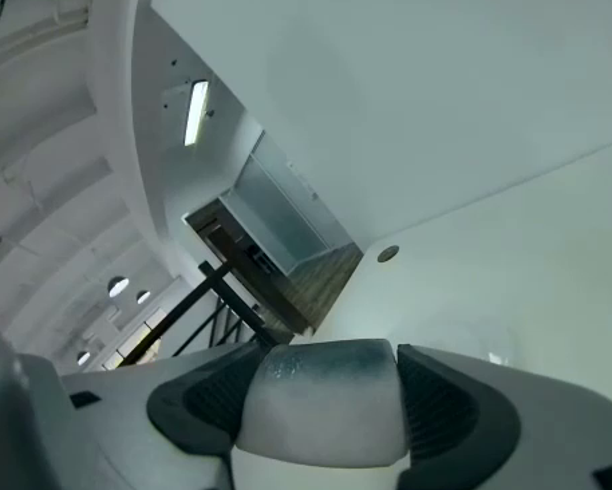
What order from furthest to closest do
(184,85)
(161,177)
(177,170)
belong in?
1. (177,170)
2. (184,85)
3. (161,177)

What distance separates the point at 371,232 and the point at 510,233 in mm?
387

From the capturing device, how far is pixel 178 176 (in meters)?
3.841

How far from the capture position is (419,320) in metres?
0.238

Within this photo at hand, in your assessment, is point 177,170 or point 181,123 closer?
point 181,123

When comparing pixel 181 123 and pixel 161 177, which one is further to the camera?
pixel 181 123

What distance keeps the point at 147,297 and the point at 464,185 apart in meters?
6.644

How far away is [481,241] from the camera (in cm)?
25.7

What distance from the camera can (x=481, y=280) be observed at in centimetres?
20.7

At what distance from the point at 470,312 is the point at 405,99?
1.323ft

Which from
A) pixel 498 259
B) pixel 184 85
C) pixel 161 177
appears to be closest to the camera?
pixel 498 259

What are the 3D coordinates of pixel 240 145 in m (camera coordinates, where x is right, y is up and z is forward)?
(-1.278, 1.900, 3.599)

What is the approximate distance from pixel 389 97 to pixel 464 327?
1.428 ft

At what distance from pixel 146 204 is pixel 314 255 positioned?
3393 mm

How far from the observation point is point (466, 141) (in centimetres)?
30.1

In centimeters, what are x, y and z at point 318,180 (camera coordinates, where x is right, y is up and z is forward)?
(3.4, 19.5, 59.0)

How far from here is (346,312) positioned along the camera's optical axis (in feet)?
1.280

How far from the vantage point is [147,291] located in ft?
16.191

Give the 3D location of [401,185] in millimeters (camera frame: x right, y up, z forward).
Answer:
(229, 147, 447)

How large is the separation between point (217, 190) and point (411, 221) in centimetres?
467.7

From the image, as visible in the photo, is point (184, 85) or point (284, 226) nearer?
point (184, 85)

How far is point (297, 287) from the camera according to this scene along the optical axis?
3711 millimetres

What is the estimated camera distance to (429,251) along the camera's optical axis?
34.9 cm
